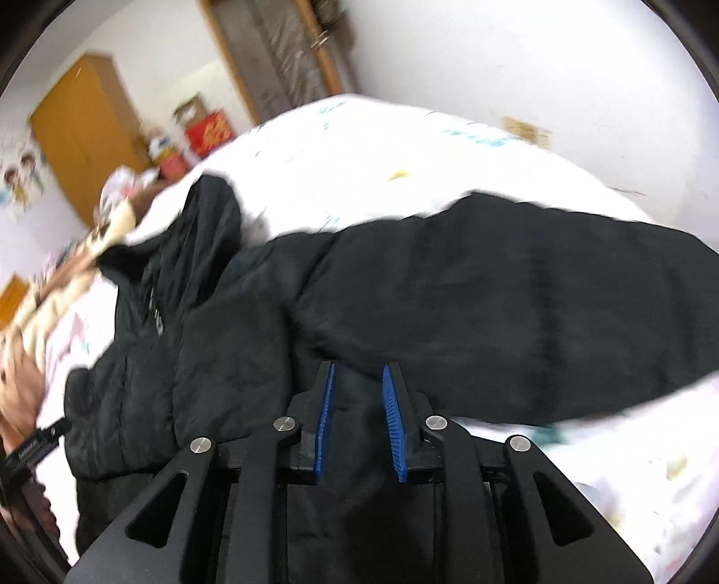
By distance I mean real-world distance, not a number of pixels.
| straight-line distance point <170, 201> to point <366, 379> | 91.6 centimetres |
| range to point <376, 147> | 35.7 centimetres |
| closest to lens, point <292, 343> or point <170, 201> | point <292, 343> |
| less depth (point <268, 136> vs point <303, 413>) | point <303, 413> |
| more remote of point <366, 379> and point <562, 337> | point <366, 379> |
